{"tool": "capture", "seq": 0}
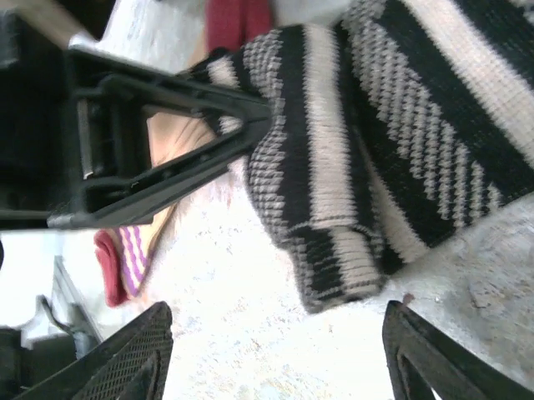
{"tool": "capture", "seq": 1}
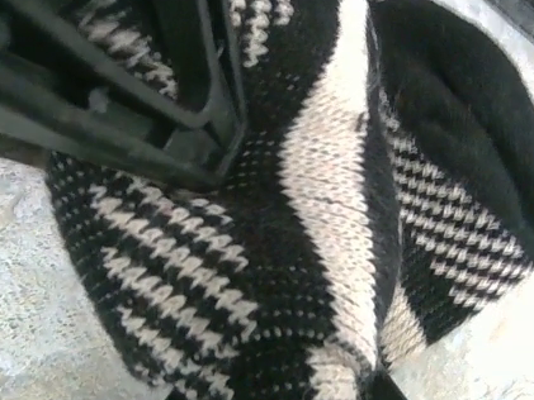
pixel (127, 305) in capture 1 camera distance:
67 millimeters
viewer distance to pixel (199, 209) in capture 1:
68 millimeters
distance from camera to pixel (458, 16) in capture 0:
102 millimeters
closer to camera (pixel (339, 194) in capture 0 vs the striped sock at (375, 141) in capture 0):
pixel (339, 194) in capture 0
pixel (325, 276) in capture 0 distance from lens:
86 millimeters
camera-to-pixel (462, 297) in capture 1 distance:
113 millimeters
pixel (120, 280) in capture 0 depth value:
319 millimeters
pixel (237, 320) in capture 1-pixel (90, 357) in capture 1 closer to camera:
pixel (237, 320) in capture 1
